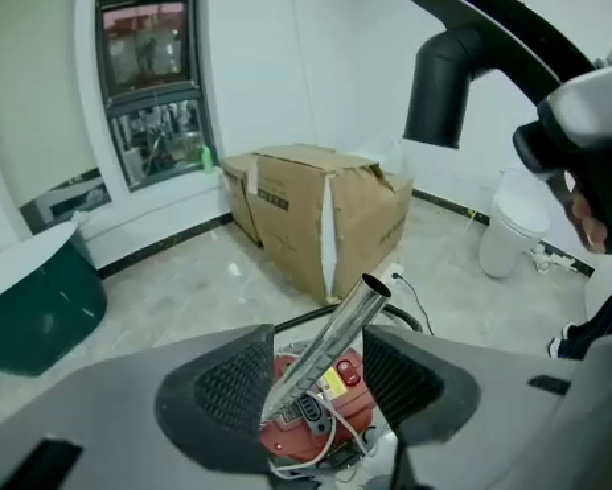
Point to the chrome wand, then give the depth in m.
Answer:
[339,328], 0.156 m

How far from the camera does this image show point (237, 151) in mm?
1397

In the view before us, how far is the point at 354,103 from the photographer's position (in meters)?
1.795

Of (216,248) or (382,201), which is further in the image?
(216,248)

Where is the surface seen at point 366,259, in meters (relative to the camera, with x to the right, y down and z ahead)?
(0.307, 0.076, 0.983)

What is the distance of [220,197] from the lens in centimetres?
150.3

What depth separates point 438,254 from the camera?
1205 millimetres

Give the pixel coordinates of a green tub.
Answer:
(19, 309)

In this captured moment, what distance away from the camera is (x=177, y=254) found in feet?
4.461

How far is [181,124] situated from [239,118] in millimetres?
501

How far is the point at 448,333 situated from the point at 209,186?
69.54 inches

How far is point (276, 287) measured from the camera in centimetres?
109.9

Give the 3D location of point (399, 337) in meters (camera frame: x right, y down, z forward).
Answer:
(0.047, 0.048, 0.091)

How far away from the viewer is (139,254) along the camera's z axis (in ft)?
4.194

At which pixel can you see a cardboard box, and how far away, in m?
(317, 211), 0.646 m

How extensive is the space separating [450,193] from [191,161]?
2388 millimetres

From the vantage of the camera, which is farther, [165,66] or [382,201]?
[165,66]

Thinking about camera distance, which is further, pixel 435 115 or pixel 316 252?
pixel 316 252

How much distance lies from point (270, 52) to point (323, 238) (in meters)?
1.527

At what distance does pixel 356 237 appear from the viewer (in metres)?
0.793

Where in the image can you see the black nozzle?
(476, 20)
